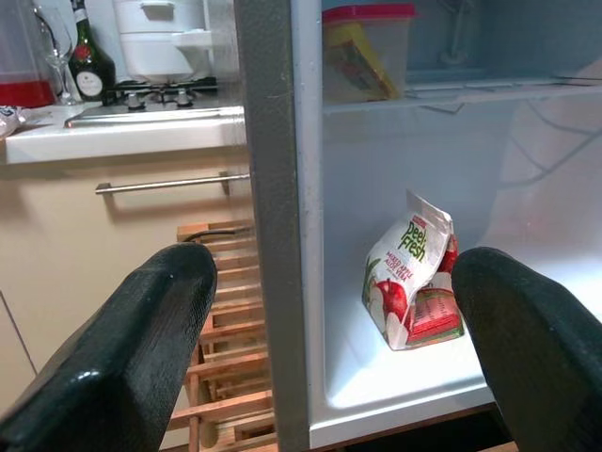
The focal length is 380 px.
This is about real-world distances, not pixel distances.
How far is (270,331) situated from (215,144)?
427 mm

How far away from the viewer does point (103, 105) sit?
71.9 centimetres

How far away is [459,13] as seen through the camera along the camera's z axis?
51.3cm

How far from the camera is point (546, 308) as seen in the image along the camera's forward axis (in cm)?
6.8

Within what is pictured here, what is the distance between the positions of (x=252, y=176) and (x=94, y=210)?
52.0 cm

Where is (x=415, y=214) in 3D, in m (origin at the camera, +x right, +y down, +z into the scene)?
(0.088, -0.010, 0.310)

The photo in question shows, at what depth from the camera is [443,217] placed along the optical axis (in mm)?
278

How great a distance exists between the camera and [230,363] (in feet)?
1.217

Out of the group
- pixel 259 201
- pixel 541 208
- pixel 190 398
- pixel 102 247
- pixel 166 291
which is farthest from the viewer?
pixel 102 247

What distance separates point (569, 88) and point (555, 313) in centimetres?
40.6

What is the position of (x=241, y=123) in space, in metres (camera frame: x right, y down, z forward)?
(-0.032, -0.050, 0.189)

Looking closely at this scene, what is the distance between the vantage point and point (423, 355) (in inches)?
12.54

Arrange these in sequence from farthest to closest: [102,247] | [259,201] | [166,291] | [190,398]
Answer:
[102,247]
[190,398]
[259,201]
[166,291]

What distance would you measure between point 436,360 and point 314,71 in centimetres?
25.0

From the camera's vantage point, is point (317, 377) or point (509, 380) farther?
point (317, 377)

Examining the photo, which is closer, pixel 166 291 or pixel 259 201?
pixel 166 291

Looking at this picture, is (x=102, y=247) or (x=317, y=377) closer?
(x=317, y=377)

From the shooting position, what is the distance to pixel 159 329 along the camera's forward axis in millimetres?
68

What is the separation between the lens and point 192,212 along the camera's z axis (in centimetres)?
64.6

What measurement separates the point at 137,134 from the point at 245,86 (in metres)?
0.464

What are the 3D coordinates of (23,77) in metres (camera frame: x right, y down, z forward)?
(-0.609, -0.322, 0.829)

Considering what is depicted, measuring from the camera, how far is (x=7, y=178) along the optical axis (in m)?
0.559

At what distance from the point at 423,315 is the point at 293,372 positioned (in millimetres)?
127
